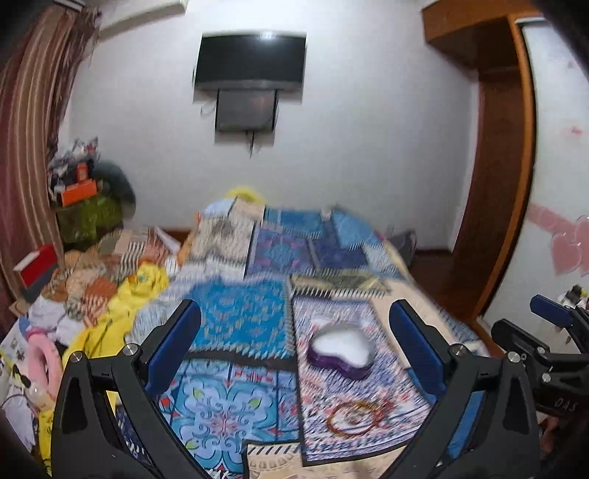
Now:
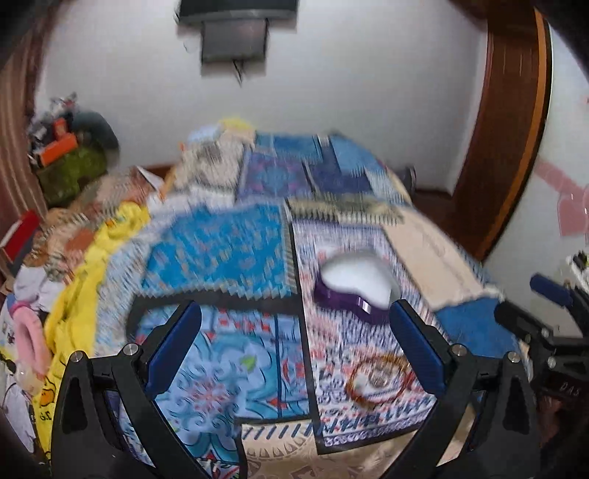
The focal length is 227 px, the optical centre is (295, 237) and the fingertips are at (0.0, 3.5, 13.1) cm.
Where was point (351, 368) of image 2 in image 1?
[331, 409]
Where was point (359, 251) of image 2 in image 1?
[347, 323]
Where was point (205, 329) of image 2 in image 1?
[225, 378]
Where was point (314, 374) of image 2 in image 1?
[304, 413]
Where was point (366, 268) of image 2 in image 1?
[350, 337]
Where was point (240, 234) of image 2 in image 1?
[251, 307]
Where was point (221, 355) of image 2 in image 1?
[235, 396]
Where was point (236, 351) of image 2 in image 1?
[246, 394]
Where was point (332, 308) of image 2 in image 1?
[322, 367]
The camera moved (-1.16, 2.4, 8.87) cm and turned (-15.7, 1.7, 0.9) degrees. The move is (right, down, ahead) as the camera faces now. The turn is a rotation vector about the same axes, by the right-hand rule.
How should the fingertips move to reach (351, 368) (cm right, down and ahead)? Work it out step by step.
Match in image 1: (331, 409)
Lens distortion: too large to triangulate
Depth by eye: about 18.8 cm
Right of the camera: about 5.4 cm
Down from the camera: about 12.6 cm
From the fingertips = (right, down, depth) - fingertips = (5.4, 12.6, 18.8) - (0.0, 3.5, 13.1) = (5.4, 9.1, 5.7) cm
Would closing now pinch that exact spot? no
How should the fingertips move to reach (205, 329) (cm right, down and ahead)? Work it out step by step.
Match in image 1: (225, 378)
Lens distortion: too large to triangulate
Depth by eye: about 19.8 cm
Right of the camera: about -8.9 cm
Down from the camera: about 9.0 cm
From the fingertips = (right, down, depth) - fingertips = (-8.9, 9.0, 19.8) - (0.0, 3.5, 13.1) = (-8.9, 5.5, 6.7) cm
Would closing now pinch that exact spot? no
